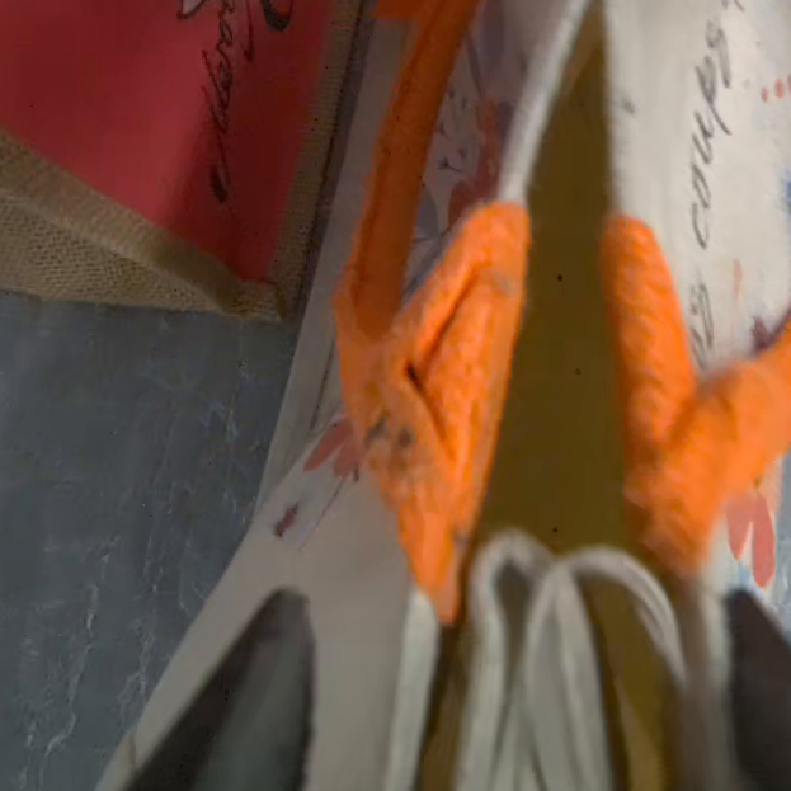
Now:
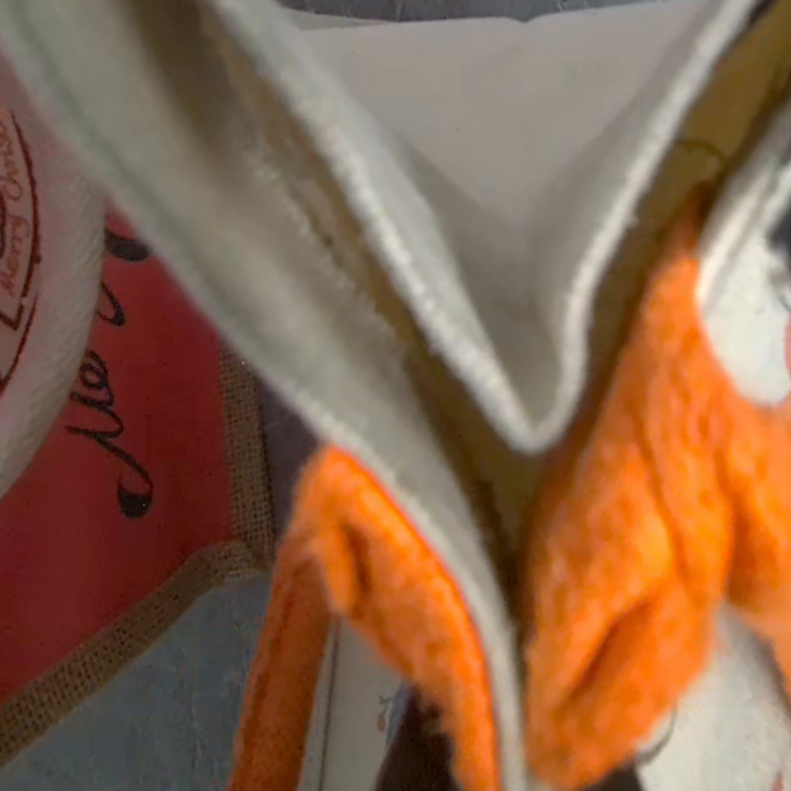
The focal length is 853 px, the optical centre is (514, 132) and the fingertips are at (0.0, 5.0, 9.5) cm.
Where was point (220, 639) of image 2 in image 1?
[218, 372]
